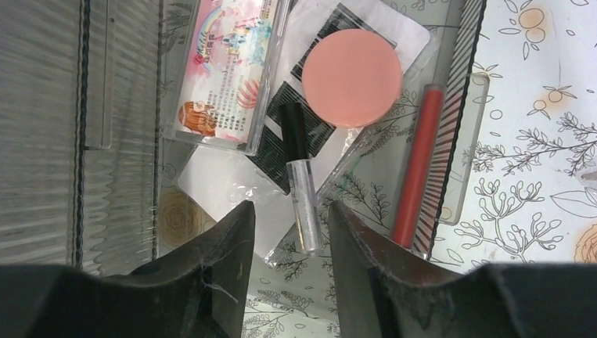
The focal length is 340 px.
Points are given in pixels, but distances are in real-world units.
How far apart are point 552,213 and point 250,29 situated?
20.4 centimetres

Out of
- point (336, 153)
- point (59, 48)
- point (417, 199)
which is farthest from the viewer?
point (336, 153)

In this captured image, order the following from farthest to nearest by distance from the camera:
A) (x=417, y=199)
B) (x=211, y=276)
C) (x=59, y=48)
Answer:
(x=417, y=199)
(x=59, y=48)
(x=211, y=276)

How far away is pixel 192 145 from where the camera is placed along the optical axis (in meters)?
0.230

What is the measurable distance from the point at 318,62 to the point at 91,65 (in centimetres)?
11.4

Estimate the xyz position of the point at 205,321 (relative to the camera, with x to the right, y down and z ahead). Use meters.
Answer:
(-0.019, 0.031, 0.069)

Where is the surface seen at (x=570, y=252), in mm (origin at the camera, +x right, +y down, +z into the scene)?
(151, 46, 188)

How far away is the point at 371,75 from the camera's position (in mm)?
186

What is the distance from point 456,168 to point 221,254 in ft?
0.528

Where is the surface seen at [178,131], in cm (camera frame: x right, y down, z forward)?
(-7.5, -2.3, 21.0)

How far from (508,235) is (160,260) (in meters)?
0.191

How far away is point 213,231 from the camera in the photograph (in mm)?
104

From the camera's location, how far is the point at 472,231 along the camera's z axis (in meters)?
0.198

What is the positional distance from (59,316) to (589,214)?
9.44 inches

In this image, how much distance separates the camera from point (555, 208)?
190mm

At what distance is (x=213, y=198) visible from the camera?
22.5 cm

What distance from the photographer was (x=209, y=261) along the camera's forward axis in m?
0.081

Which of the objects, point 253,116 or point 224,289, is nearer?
point 224,289

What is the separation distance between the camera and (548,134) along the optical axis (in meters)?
0.190

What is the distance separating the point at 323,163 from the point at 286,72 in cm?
6.2

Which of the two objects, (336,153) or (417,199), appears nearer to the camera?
(417,199)

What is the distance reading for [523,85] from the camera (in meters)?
0.192
